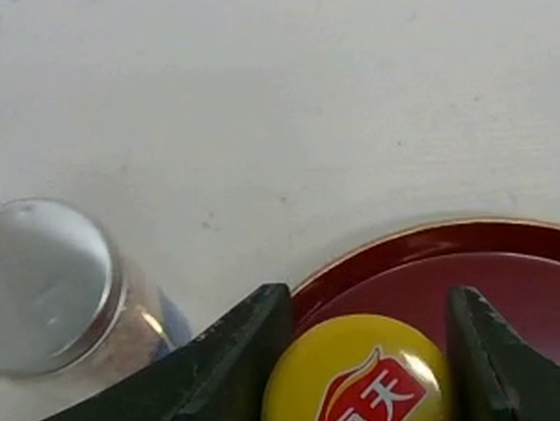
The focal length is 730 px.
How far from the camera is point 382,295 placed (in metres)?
0.376

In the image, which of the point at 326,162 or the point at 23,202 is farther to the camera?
the point at 326,162

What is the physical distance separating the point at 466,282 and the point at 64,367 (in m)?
0.214

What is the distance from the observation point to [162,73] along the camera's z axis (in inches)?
17.70

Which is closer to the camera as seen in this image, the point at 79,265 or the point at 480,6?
the point at 79,265

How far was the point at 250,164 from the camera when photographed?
420 millimetres

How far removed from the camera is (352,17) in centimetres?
45.3

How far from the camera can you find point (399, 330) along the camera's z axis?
0.395 ft

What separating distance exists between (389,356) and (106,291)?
0.469 feet

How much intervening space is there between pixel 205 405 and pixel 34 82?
0.405m

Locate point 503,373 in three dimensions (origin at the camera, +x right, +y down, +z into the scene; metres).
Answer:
(0.029, 0.021, 0.091)

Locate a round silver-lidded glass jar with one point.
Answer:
[28,289]

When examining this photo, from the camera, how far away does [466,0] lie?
0.451m

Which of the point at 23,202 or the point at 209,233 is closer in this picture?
the point at 23,202

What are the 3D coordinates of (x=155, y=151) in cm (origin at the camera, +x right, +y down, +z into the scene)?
(-6.9, -3.3, 42.9)

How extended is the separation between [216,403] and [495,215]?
0.328m

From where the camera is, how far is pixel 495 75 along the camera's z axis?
1.401 ft

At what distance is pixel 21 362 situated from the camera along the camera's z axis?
23.6 centimetres
